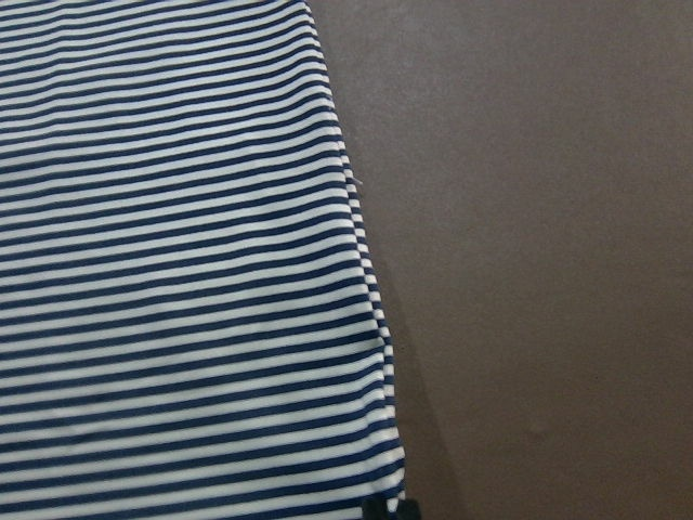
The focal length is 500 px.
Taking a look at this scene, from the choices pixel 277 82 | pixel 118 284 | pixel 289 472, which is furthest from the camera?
pixel 277 82

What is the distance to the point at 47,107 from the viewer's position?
0.690 ft

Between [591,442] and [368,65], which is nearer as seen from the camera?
[591,442]

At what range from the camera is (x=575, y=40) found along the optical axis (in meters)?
0.206

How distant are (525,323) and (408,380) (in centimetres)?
4.5

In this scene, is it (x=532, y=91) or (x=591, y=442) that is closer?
(x=591, y=442)

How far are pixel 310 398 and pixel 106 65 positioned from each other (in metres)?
0.166

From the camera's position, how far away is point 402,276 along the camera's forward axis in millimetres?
179

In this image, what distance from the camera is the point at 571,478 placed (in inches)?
6.11

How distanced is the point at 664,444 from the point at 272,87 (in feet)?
0.622

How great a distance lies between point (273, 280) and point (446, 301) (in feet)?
0.203

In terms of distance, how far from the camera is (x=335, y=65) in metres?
0.210

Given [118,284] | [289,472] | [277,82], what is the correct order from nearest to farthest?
1. [289,472]
2. [118,284]
3. [277,82]

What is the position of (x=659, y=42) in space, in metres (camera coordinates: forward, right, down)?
(0.203, 0.127, -0.088)

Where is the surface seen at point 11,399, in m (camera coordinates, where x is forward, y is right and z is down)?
(0.172, -0.116, 0.049)

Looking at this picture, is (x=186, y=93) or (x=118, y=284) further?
(x=186, y=93)

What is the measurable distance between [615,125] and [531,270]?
6.9cm

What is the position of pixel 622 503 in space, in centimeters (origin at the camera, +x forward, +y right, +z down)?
(15.2, 8.4, 7.5)

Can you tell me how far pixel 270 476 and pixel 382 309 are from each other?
2.57 inches

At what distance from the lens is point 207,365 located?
0.557ft

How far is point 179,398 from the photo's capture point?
16.8cm

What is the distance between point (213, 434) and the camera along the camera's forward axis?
163mm

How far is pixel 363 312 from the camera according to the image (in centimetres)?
17.0
